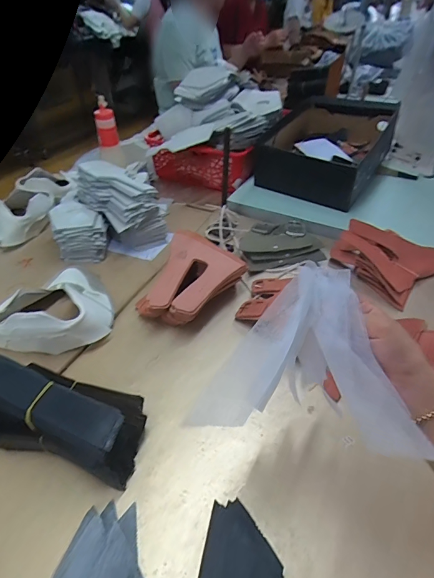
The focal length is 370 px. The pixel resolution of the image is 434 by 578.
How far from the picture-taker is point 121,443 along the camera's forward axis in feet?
1.393

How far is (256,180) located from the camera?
91.3 centimetres

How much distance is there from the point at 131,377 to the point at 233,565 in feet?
0.944

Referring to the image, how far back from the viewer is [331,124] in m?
1.023

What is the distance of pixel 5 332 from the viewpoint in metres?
0.545

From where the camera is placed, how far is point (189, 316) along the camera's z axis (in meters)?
0.587

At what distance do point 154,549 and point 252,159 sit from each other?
0.767m

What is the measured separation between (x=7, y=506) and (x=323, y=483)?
0.362 m

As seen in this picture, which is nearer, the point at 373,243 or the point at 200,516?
the point at 200,516

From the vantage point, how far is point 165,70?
1559 mm

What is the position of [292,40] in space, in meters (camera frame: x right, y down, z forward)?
(0.413, -1.353, 2.027)

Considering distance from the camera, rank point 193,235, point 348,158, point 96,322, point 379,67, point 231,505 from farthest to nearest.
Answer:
point 379,67 > point 348,158 > point 193,235 > point 96,322 > point 231,505

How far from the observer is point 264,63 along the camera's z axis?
1.802m

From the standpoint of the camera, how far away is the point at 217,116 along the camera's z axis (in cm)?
90.7

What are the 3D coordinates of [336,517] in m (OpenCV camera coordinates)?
(0.130, 0.250, 0.407)

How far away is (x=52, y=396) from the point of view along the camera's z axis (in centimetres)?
41.3

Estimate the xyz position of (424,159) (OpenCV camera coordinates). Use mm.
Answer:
(540, -337, 966)

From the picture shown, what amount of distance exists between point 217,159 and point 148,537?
29.78 inches

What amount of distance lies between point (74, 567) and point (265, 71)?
6.627ft

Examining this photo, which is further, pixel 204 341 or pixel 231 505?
pixel 204 341

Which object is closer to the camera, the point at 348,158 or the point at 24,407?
the point at 24,407

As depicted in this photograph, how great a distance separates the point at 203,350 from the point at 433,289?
1.649 feet

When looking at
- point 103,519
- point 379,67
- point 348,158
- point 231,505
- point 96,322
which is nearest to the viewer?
point 231,505
